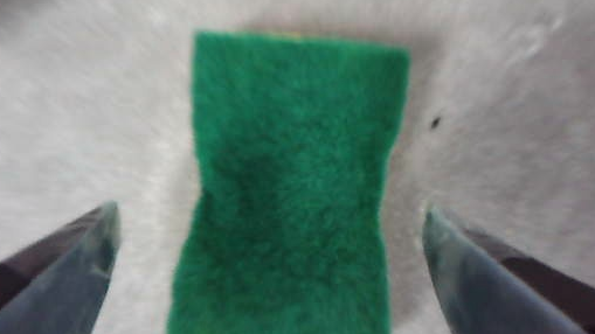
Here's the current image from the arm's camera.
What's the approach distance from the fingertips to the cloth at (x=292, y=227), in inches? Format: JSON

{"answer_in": 0.9}

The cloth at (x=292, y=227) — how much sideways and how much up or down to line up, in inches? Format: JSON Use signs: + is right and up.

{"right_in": 0.3, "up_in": -0.7}

